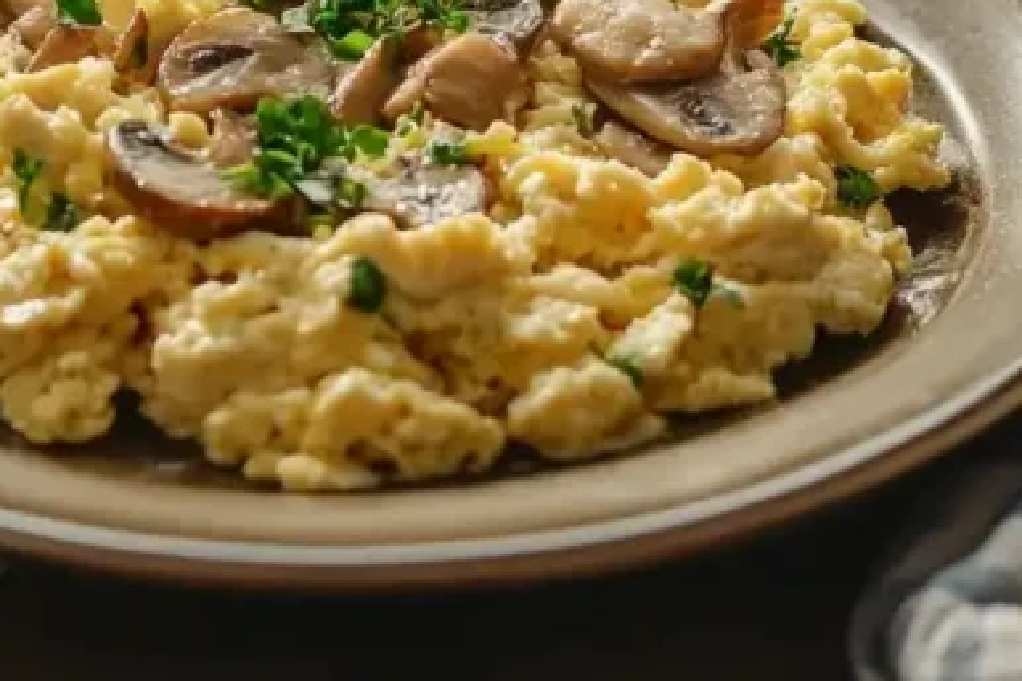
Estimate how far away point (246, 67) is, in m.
0.74
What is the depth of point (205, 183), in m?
0.70
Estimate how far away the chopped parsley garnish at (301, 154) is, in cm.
71.9
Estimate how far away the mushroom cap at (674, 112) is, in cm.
73.8
